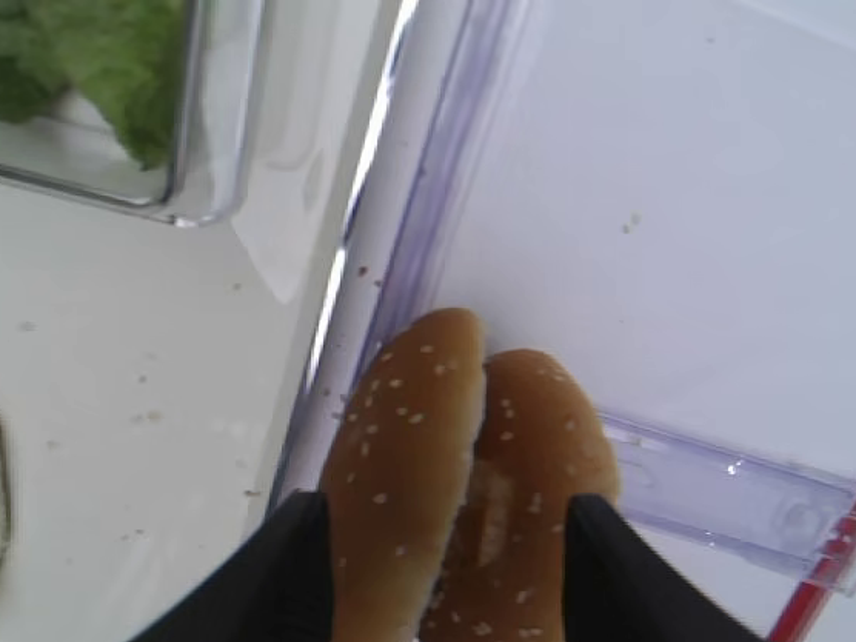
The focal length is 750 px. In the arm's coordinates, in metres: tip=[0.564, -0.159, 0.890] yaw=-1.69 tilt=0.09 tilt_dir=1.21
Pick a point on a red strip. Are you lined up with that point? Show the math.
Red strip: at (809, 599)
Spot straight below the gripper: (460, 455)
Gap right in the image ~ 0.117 m
Gap up in the image ~ -0.099 m
Image right, in the arm's axes = (cos(yaw), sin(yaw)) = (cos(-1.69), sin(-1.69)) = (-0.119, -0.993)
Image up, in the arm's axes = (-sin(yaw), cos(yaw)) = (0.993, -0.119)
Move = gap right * image right + gap up * image up = 0.117 * (-0.119, -0.993) + (-0.099) * (0.993, -0.119) = (-0.112, -0.104) m
Goal = tip + move = (0.564, -0.159) + (-0.112, -0.104) = (0.452, -0.263) m
Length of the move = sqrt((-0.112)**2 + (-0.104)**2) = 0.153 m
Lined up (within 0.02 m)? 0.153 >= 0.02, so no
